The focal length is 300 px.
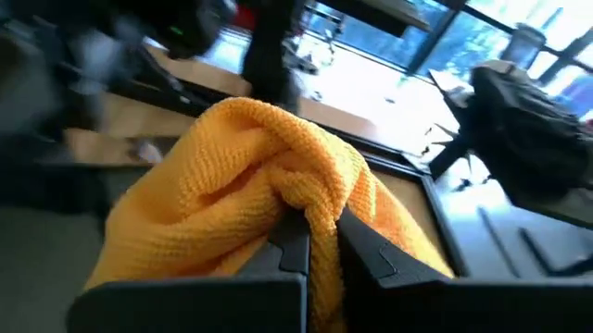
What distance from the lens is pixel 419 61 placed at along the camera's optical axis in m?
3.309

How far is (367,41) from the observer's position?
3.241 metres

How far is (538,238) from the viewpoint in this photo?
2194 millimetres

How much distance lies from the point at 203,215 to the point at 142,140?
39.9 cm

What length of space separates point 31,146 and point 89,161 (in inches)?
12.21

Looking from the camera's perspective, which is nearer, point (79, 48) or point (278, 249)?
point (278, 249)

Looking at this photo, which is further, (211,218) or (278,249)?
(211,218)

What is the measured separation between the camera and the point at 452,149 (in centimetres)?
115.9

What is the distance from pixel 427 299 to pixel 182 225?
0.075m

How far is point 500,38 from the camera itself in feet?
9.817

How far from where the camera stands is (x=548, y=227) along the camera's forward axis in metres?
2.352

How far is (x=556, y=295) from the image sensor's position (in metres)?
0.035

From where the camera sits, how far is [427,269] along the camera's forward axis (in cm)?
6.1

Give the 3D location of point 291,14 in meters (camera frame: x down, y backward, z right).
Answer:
(-0.212, -0.410, -0.008)

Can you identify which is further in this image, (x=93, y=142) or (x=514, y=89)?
(x=514, y=89)

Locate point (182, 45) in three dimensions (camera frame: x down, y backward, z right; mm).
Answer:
(-102, -248, -96)

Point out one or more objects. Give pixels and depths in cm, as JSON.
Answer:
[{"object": "microfiber cloth", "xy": [243, 181], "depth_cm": 9.8}]

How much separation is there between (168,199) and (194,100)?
1.493 ft
